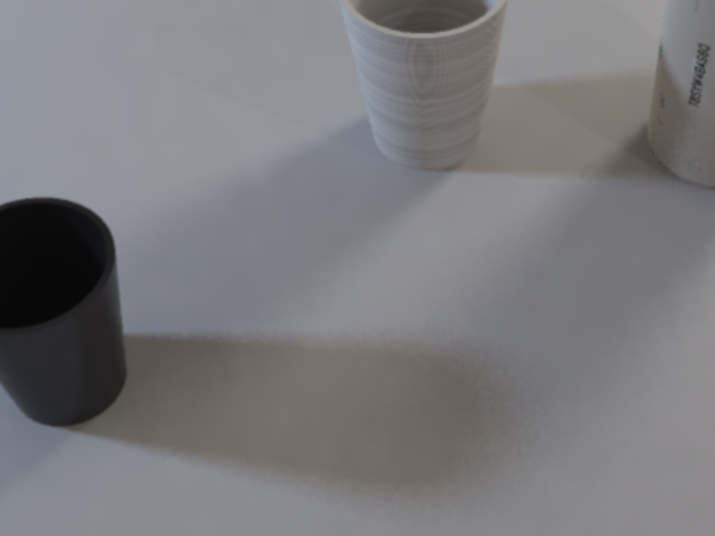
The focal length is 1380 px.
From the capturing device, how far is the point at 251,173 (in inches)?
26.02

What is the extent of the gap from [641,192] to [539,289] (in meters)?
0.076

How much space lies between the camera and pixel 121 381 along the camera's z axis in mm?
582

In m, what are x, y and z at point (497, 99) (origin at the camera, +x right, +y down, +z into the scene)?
(0.070, -0.084, 0.683)

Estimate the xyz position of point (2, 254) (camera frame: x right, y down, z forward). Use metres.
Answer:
(-0.142, -0.006, 0.562)

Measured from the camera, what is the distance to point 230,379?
1.924 ft

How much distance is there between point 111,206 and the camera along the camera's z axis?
653 millimetres

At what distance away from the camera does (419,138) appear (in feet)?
2.082

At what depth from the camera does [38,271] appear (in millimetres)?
576

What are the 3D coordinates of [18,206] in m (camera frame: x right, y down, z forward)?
(-0.133, -0.024, 0.552)

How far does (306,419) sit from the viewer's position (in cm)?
57.2

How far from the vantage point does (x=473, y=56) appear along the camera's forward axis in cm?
59.4

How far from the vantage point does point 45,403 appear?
0.559 metres
